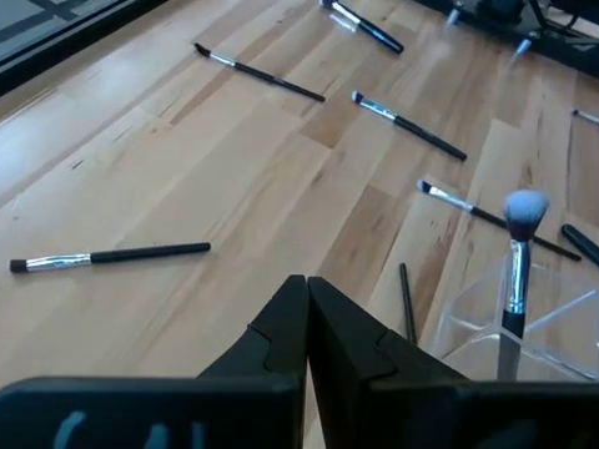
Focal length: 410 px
(1) How far away from the viewer does point (242, 256) sit?
Solution: Approximately 30.5 centimeters.
(2) Where along the depth axis is point (403, 203), counting from the camera?
Solution: Approximately 37.2 centimeters.
(3) What's nearer the camera in this picture, point (14, 24) or point (292, 66)?
Solution: Point (292, 66).
